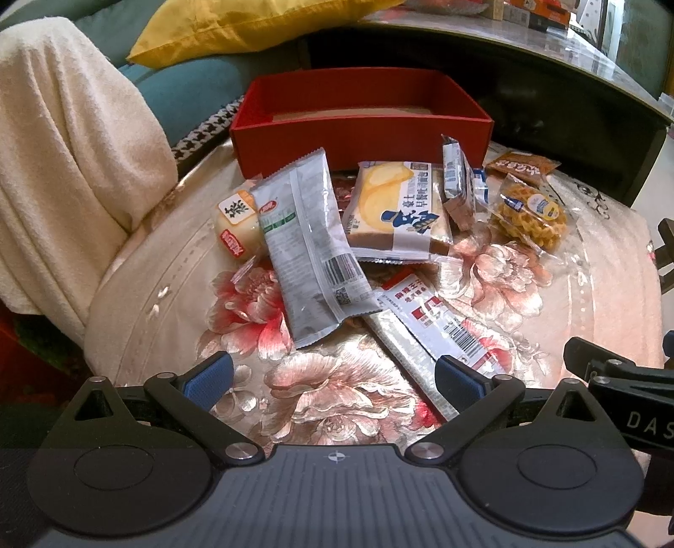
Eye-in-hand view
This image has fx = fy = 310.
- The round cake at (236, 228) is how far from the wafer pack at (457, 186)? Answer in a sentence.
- It comes to 182mm.
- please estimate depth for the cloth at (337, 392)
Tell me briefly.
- Around 199mm.
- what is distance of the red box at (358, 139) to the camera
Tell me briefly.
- 285mm.
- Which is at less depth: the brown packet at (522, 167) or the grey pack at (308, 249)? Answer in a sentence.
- The closer one is the grey pack.
